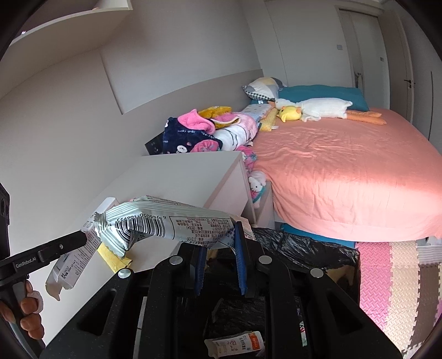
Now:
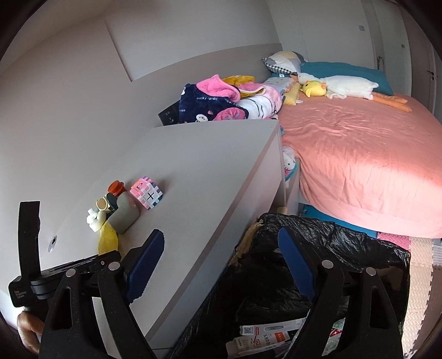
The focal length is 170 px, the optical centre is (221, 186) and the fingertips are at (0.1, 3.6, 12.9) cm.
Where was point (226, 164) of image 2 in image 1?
[194, 189]
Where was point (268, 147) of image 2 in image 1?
[229, 175]
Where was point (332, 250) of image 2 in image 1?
[284, 253]
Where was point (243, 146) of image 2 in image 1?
[208, 175]
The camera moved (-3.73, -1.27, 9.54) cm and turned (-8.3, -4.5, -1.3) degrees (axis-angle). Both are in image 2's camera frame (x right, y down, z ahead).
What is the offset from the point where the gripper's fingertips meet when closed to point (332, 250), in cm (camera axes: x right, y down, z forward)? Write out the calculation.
In image 1: (284, 253)
Lens distortion: too large to triangulate
Depth ≈ 23.2 cm
Right of the camera ≈ 19.2 cm
Down from the camera ≈ 11.2 cm
Offset = (right, down, depth) - fingertips = (19.2, 11.2, 23.2) - (0.1, 3.6, 12.9) = (19.1, 7.6, 10.3) cm
Between the fingers? no
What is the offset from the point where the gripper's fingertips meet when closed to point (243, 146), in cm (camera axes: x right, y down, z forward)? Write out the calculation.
In image 1: (208, 175)
Lens distortion: small
Corrected for the turn = (208, 175) rotated by (8.3, 4.5, 1.3) degrees = (222, 150)
Shift in x = 222 - 243 = -21 px
Pixels from centre = 222 - 221 = 1 px
Depth = (focal length * move right - pixels from centre * move ahead) / shift = (170 * (-3.73) - 1 * 9.54) / (-21) = (-634.1 - 9.54) / (-21) = -643.64 / (-21) = 30.6 cm
Right of the camera = (x - centre x) * depth / focal length = (243 - 221) * 30.6 / 170 = 4.0 cm
Down from the camera = (y - centre y) * depth / focal length = (146 - 186) * 30.6 / 170 = -7.2 cm
Offset = (right, down, depth) - fingertips = (4.0, -7.2, 30.6) - (0.1, 3.6, 12.9) = (3.9, -10.8, 17.7) cm
Between the fingers? no
